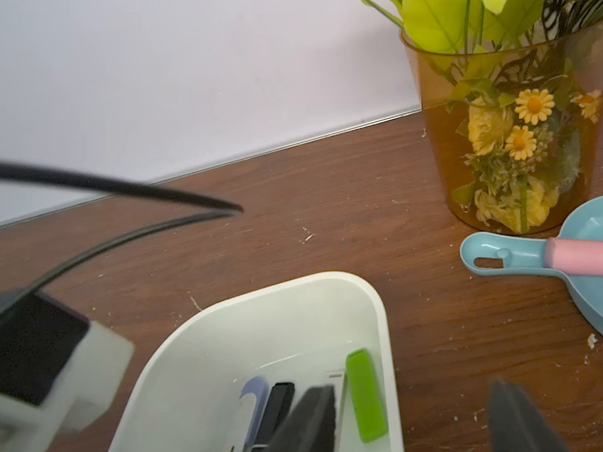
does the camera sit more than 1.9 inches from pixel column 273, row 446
Yes.
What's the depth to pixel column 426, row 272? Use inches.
~13.2 inches.
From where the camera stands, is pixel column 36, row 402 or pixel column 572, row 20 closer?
Pixel column 36, row 402.
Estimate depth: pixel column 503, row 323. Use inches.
~10.6 inches.
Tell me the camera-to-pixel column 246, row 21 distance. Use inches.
~19.9 inches.
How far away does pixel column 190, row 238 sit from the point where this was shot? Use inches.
~21.1 inches.
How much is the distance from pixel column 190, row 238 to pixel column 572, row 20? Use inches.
~18.5 inches.
